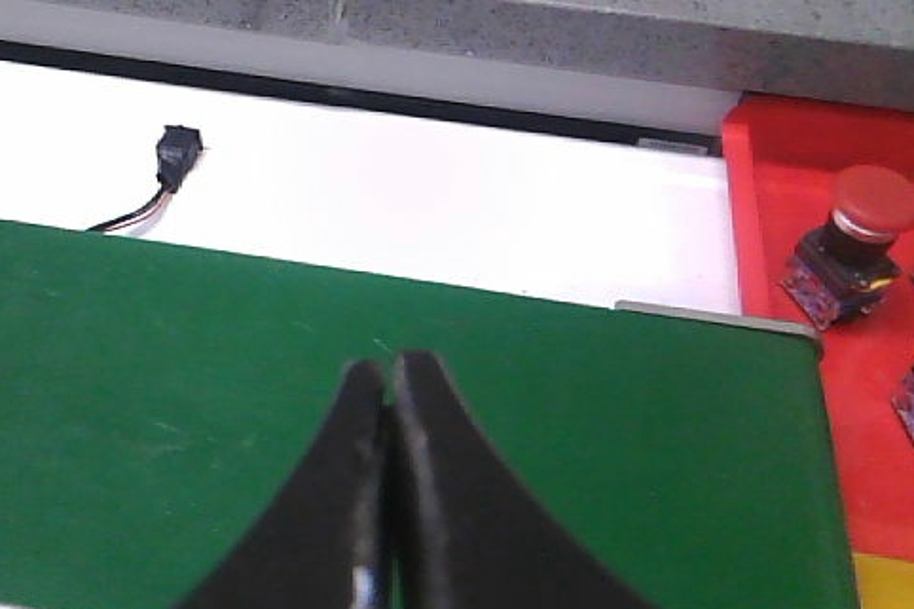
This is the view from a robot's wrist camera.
[request] How would the gripper need to translate, in its own coordinates, for its tips to touch the red tray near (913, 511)? A rough figure will do. Don't use digits.
[reply] Twenty-one centimetres right, nineteen centimetres down and twenty-one centimetres forward.
[request] Determine if the end effector, advanced 10 centimetres along its pointing direction, would still be short of the red button near (875, 196).
[reply] Yes.
[request] What's the distance between the gripper's fingertips and the small black connector near (181, 148)? A rough figure will do. Don't use digits.
[reply] Forty-one centimetres.
[request] Do we move right or left to line up with the red button near (875, 196)?
[reply] Right.
